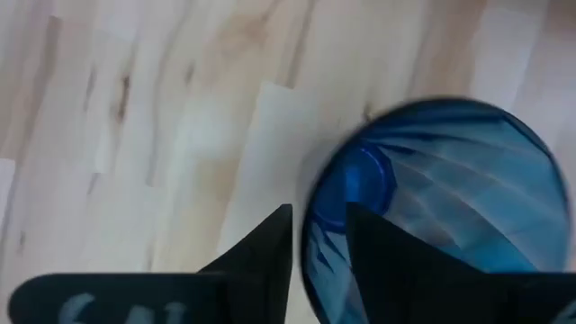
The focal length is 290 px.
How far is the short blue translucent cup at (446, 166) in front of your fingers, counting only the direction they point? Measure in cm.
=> 9.0
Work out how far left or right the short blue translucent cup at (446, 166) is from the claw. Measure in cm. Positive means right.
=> 9.6
